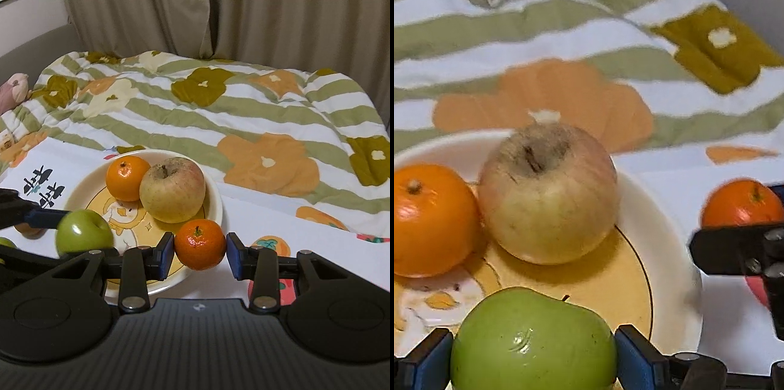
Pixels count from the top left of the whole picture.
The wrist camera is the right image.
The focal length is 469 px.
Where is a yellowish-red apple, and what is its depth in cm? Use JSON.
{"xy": [548, 198], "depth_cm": 20.9}
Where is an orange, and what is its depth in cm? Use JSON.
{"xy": [419, 227], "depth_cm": 22.0}
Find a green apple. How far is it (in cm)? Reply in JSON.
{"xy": [533, 367], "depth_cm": 12.1}
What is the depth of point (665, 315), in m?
0.222
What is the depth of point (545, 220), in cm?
21.0
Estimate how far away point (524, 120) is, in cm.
59.4
